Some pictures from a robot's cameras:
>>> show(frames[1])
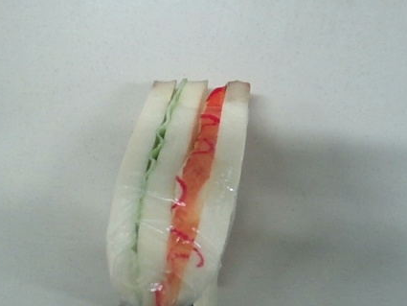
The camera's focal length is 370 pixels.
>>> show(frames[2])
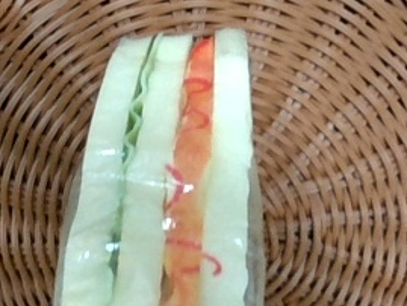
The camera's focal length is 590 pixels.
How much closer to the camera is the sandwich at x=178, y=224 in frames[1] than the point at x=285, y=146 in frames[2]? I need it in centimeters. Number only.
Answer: 9.3
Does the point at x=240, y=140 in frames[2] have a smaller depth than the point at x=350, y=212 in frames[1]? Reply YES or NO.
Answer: YES
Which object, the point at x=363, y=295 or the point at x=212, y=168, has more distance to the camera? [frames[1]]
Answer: point at x=363, y=295
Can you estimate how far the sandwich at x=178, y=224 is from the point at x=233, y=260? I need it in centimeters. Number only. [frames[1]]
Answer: 10.6
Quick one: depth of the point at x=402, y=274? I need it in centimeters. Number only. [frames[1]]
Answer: 22.4
